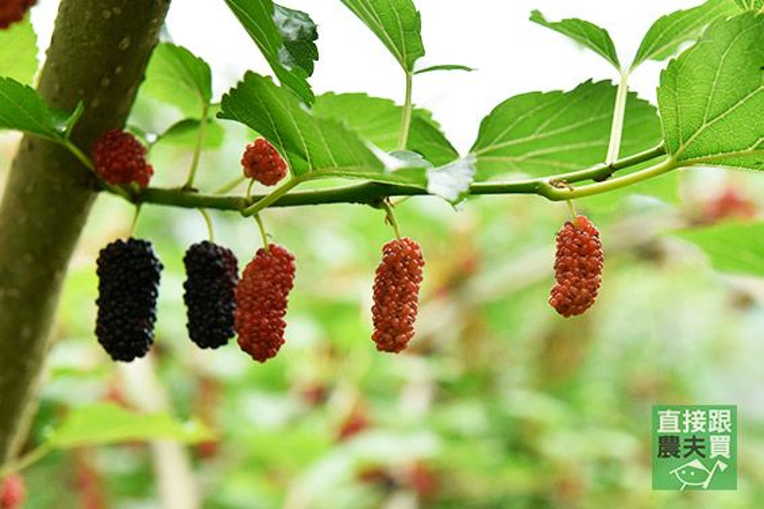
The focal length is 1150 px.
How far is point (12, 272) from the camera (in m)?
0.339
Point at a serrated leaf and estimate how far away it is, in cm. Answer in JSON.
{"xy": [305, 134], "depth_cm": 25.9}
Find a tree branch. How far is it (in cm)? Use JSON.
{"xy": [394, 191], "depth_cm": 27.4}
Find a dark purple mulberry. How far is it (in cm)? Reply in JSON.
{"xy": [127, 297], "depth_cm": 30.1}
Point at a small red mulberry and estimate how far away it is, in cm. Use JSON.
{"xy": [263, 301], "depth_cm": 28.5}
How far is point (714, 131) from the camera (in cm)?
27.2
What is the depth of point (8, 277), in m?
0.340
